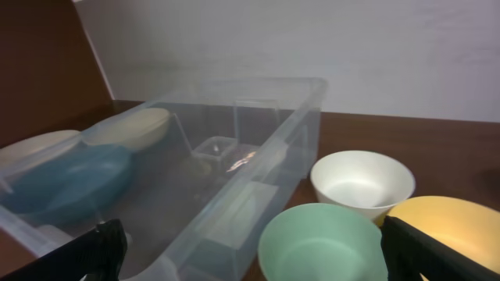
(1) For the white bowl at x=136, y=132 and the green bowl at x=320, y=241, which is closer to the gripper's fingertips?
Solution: green bowl
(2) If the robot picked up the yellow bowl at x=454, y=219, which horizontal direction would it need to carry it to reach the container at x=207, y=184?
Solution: left
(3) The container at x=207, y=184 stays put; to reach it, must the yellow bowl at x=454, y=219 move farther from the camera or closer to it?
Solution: farther
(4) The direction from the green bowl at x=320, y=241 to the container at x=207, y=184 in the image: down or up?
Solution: up
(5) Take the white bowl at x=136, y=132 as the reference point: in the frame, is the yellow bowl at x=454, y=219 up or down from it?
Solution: down
